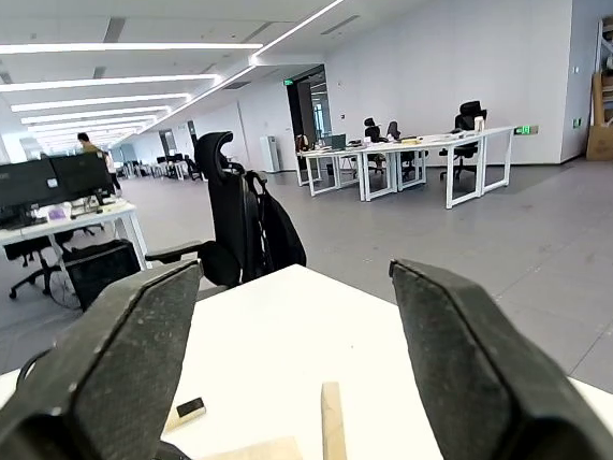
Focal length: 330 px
Query: At what distance from the camera does pixel [293, 398] appear?
Result: 15.1 inches.
Query: Checking: how far is pixel [355, 446] from my camera right now?
Result: 12.3 inches.
Query: Depth reading at pixel [301, 360]?
Result: 17.5 inches.
